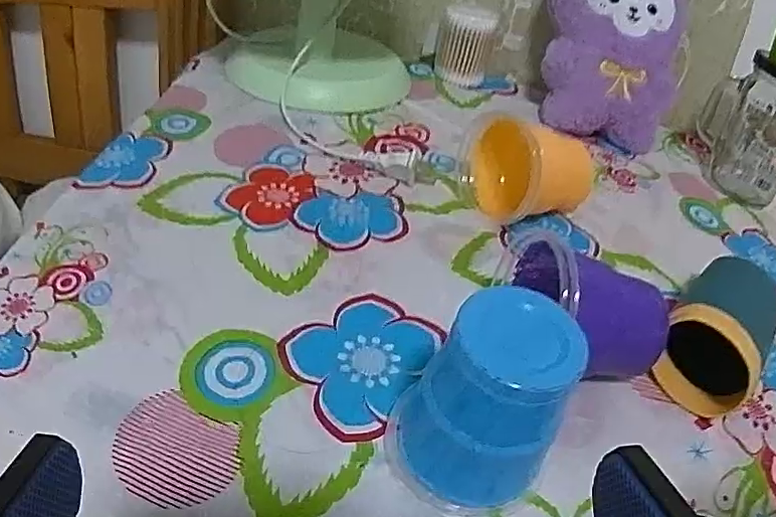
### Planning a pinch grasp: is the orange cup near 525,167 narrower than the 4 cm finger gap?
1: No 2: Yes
1

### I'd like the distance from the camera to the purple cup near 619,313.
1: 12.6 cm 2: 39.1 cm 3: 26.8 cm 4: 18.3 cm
3

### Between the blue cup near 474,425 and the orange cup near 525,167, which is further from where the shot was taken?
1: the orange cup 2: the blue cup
1

